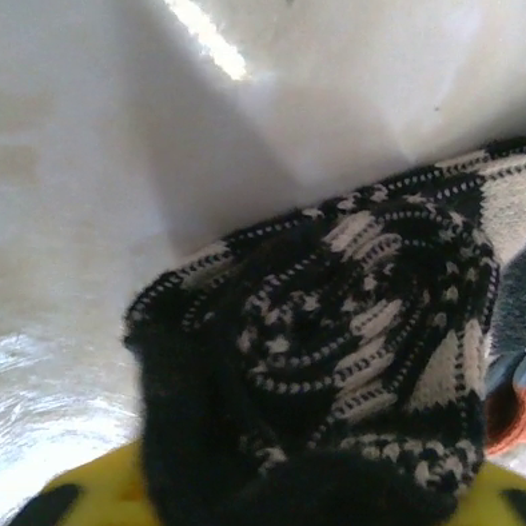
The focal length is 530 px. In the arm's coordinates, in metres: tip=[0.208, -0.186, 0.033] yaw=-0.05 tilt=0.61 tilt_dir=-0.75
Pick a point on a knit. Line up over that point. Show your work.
Knit: at (314, 351)
Where the gripper would land: (238, 333)
Gap right in the picture ≈ 0.003 m
Gap up in the picture ≈ 0.028 m (measured parallel to the ground, though from here the point appears below the landing spot)
Picture right, in the arm's axes = (cos(yaw), sin(yaw)) = (cos(-0.05), sin(-0.05)) = (0.999, -0.050)
Picture up, in the arm's axes = (-sin(yaw), cos(yaw)) = (0.050, 0.999)
Move = gap right × picture right + gap up × picture up = 0.003 × (0.999, -0.050) + 0.028 × (0.050, 0.999) = (0.004, 0.028) m
Goal = tip + move = (0.208, -0.186) + (0.004, 0.028) = (0.212, -0.158) m
Distance to move = √(0.004² + 0.028²) = 0.028 m
Lined up to begin with (within 0.02 m)? 0.028 ≥ 0.02, so no
